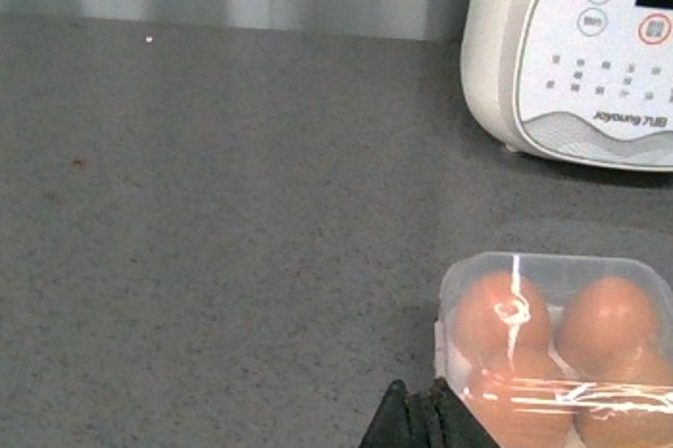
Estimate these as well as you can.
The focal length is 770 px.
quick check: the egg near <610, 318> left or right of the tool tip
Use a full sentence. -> Relative to my fingers, the egg near <610, 318> is on my right.
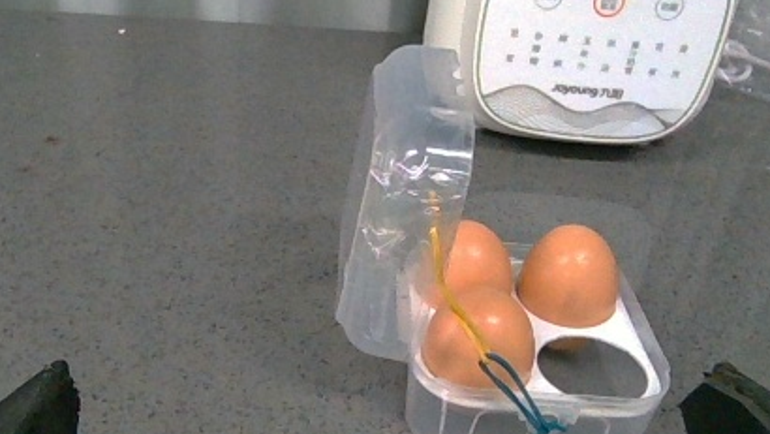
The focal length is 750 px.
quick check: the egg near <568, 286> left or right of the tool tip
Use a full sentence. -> Relative to my fingers, the egg near <568, 286> is on my right.
